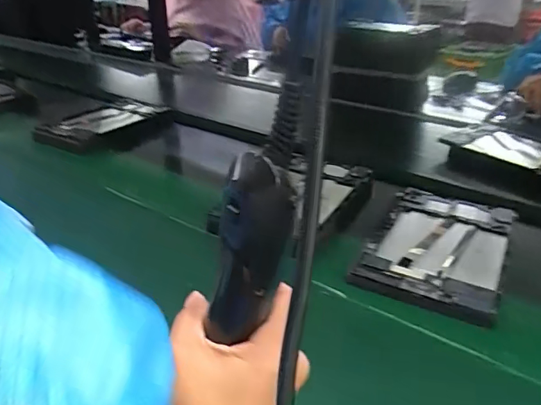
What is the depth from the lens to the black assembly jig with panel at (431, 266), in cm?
58.4
